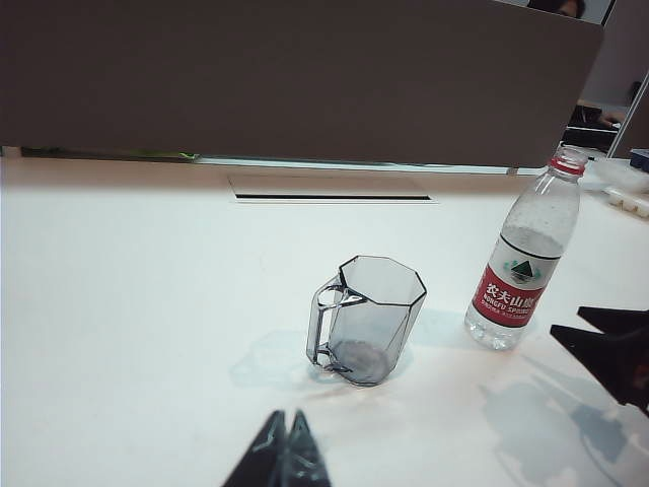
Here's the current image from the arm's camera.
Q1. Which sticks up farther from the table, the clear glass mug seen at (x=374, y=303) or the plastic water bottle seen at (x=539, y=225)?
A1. The plastic water bottle.

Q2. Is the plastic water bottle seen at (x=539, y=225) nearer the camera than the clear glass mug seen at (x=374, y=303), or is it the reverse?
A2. The clear glass mug.

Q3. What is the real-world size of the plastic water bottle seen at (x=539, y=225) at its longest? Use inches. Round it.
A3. 9 inches.

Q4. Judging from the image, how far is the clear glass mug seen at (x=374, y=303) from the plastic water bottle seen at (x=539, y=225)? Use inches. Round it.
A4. 8 inches.

